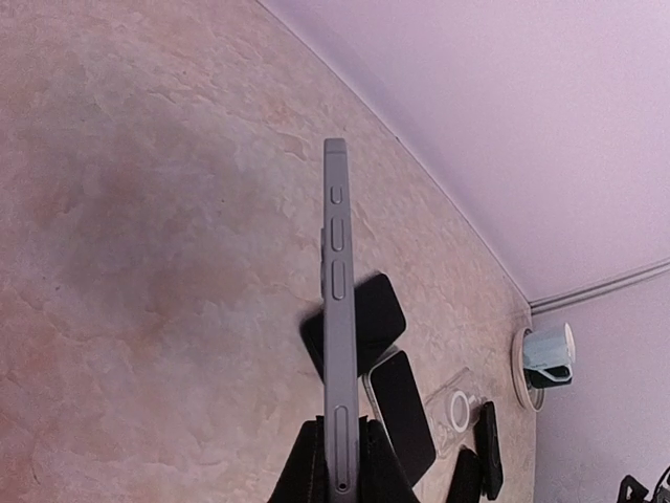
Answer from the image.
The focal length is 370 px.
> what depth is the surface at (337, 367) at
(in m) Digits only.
0.083
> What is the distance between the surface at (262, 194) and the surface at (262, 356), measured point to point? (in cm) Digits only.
14.1
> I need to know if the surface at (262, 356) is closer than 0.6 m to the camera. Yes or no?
yes
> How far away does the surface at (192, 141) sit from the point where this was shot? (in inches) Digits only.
11.1
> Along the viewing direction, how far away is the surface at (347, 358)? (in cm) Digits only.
8.5
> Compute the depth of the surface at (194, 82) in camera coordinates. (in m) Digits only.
0.300
